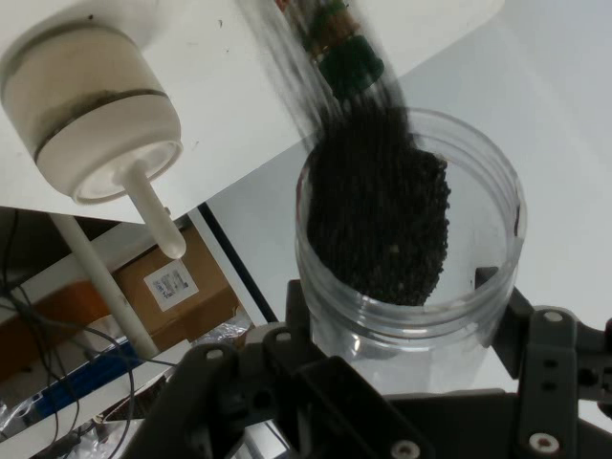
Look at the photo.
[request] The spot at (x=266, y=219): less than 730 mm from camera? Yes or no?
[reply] No
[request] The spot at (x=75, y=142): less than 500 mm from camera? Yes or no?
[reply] Yes
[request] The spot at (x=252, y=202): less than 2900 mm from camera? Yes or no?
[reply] Yes
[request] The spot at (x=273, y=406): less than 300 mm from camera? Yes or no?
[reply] Yes
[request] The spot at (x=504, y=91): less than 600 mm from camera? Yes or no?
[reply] No
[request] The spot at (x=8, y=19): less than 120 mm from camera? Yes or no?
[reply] No
